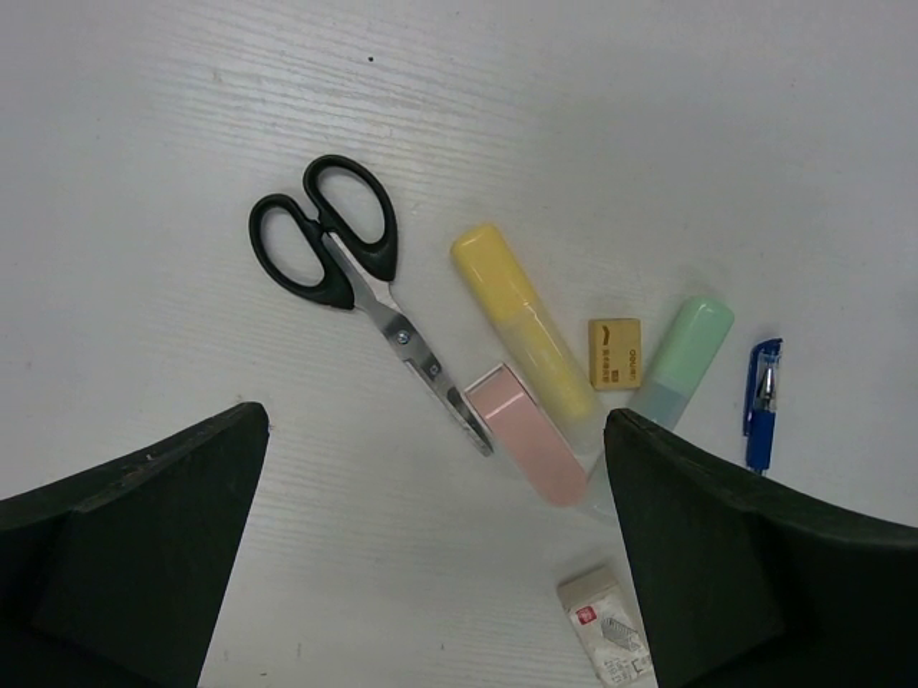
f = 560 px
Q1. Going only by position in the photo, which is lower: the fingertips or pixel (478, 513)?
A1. Pixel (478, 513).

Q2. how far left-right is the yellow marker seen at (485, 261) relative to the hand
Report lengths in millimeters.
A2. Right by 19 mm.

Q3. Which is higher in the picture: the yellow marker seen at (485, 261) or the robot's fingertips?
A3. The yellow marker seen at (485, 261).

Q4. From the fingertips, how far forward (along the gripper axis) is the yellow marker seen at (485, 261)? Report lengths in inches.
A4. 4.2 in.

